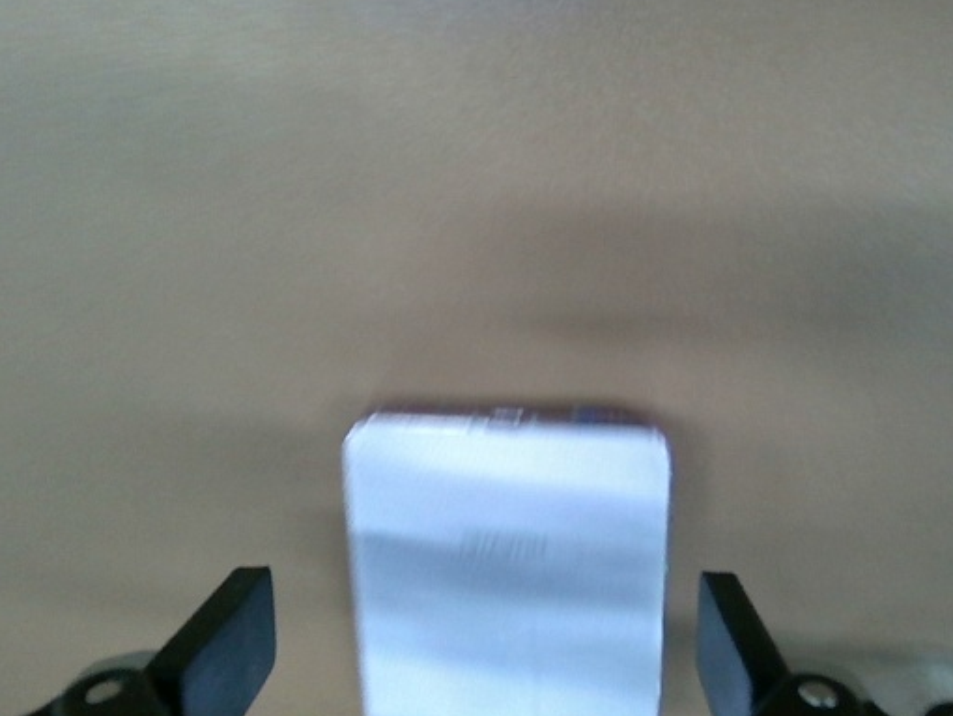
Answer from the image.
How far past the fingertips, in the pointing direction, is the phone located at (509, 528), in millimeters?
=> approximately 7 millimeters
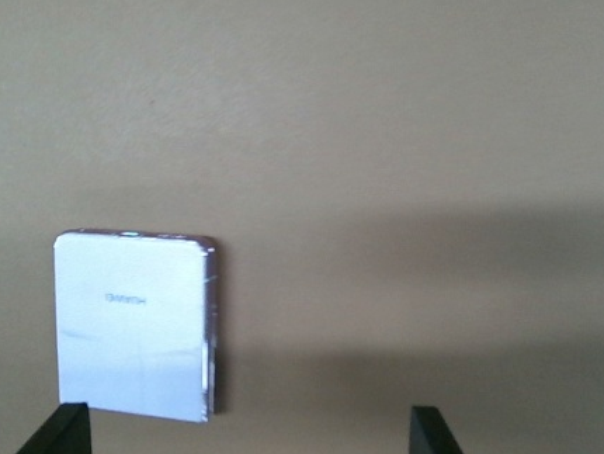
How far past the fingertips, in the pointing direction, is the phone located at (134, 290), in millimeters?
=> approximately 81 millimeters
